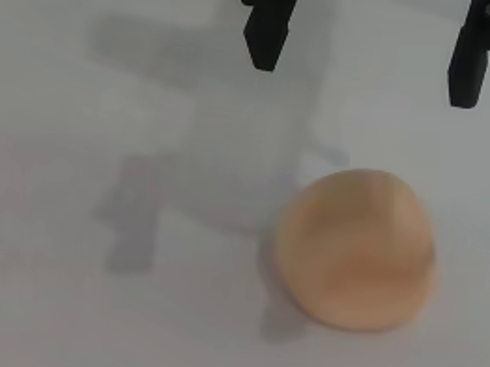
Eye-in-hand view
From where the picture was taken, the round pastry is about 43.3 cm away.
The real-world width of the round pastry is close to 6.4 cm.
